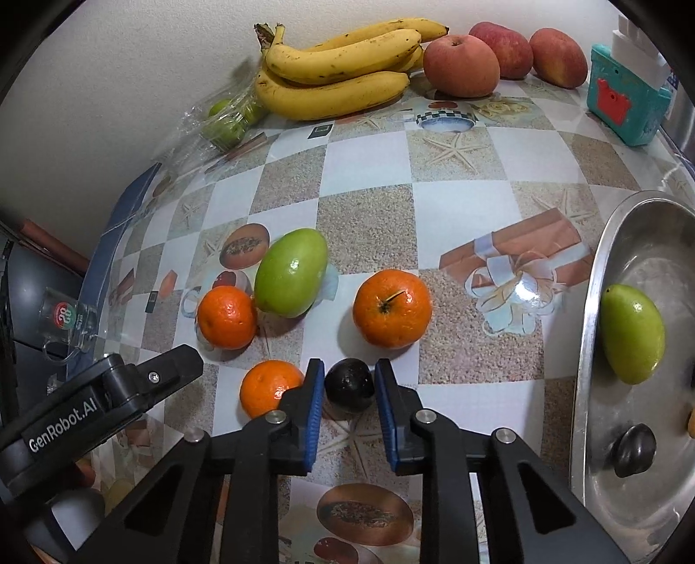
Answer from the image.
The camera's distance to the dark fruit at (349, 384) comes out to 4 in.
The camera is separated from the spot at (133, 237) by 12 in.
The distance from the camera to the spot at (496, 105) is 6 in.
Between the spot at (318, 522) and the spot at (447, 431), the more distant from the lens is the spot at (318, 522).
Measured from the camera, the closer of the spot at (257, 166) and the spot at (394, 310) is the spot at (394, 310).
